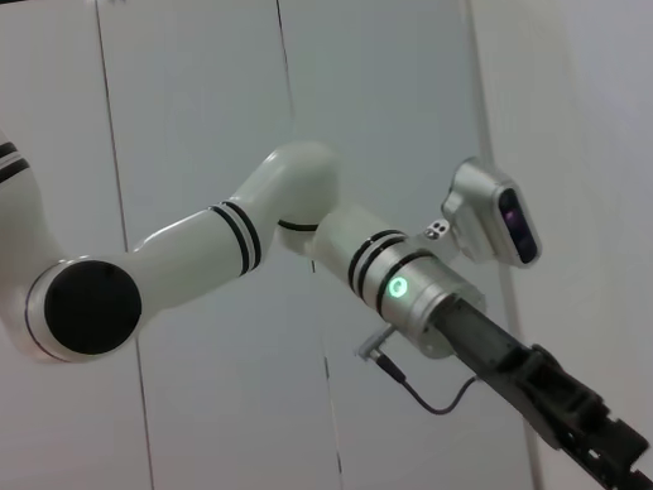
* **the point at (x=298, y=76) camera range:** 63.6 in
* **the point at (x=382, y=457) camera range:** 60.8 in
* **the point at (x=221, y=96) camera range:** 63.8 in
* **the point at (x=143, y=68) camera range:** 64.2 in
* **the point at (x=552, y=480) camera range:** 57.4 in
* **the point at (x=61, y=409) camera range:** 61.4 in
